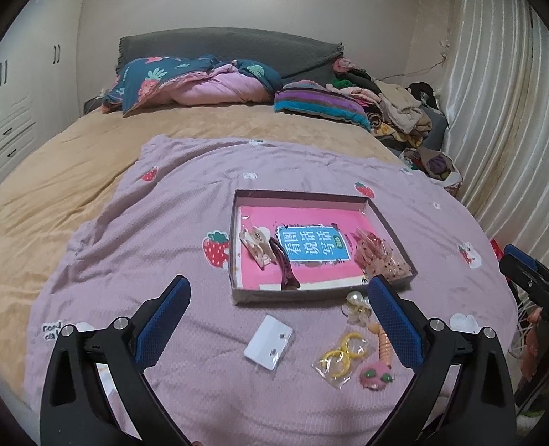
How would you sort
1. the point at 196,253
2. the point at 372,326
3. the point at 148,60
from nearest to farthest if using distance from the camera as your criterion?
the point at 372,326, the point at 196,253, the point at 148,60

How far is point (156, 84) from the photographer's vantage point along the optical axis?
2.871ft

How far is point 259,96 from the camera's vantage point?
46.35 inches

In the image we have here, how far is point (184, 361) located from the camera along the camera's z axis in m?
0.205

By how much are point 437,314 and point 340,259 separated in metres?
0.217

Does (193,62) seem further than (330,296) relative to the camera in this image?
Yes

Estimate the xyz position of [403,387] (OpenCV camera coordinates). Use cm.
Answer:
(17.3, 22.6, 19.6)

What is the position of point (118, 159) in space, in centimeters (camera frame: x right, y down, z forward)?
(-50.1, -20.1, 54.9)

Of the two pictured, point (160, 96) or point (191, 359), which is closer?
point (191, 359)

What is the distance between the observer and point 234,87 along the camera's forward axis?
108.6 centimetres

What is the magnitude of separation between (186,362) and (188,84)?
4.116 ft

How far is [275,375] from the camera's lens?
212 mm

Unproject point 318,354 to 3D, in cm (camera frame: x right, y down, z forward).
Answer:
(5.5, 16.6, 23.8)

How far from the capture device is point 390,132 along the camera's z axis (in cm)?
153.7

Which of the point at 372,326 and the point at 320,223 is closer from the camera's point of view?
the point at 372,326

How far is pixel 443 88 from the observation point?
1.301 metres

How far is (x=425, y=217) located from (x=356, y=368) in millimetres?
474

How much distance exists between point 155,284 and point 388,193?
60.8 centimetres

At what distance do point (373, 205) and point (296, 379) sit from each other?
1.267 ft

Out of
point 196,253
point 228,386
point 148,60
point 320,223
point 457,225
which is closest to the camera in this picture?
point 228,386

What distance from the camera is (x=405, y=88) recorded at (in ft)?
5.674

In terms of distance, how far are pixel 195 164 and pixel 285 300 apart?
41.6 cm

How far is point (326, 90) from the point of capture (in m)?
1.151
